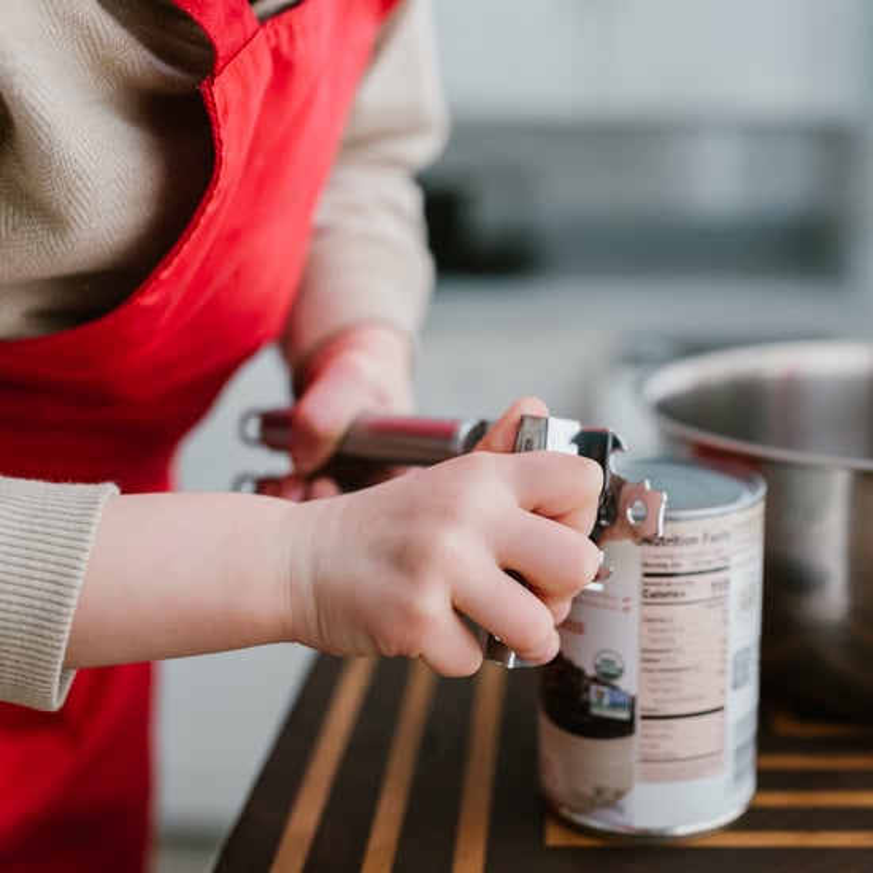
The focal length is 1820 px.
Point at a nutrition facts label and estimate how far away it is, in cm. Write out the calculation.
Position in the image: (686, 645)
Edge pixels: (673, 778), (699, 521)
Size in the image = √((699 − 673)² + (778 − 521)²) = 258 px
Real size ≈ 8.4 cm
Depth = focal length × real size ÷ size in the image = 1820 × 8.4 ÷ 258 = 59.3 cm
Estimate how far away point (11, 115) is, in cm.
58.3
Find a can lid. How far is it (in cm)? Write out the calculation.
Position in the image: (696, 483)
Edge pixels: (616, 469), (762, 496)
Size in the image = √((762 − 616)² + (496 − 469)²) = 148 px
Real size ≈ 5.0 cm
Depth = focal length × real size ÷ size in the image = 1820 × 5.0 ÷ 148 = 61.5 cm
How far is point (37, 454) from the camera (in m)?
0.715
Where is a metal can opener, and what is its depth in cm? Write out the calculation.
Position in the image: (462, 438)
Edge pixels: (243, 416), (662, 508)
Size in the image = √((662 − 243)² + (508 − 416)²) = 429 px
Real size ≈ 15.1 cm
Depth = focal length × real size ÷ size in the image = 1820 × 15.1 ÷ 429 = 64.1 cm
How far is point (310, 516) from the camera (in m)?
0.558
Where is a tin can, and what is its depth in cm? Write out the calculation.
Position in the image: (662, 669)
Edge pixels: (621, 834), (713, 469)
Size in the image = √((713 − 621)² + (834 − 469)²) = 376 px
Real size ≈ 12.3 cm
Depth = focal length × real size ÷ size in the image = 1820 × 12.3 ÷ 376 = 59.5 cm
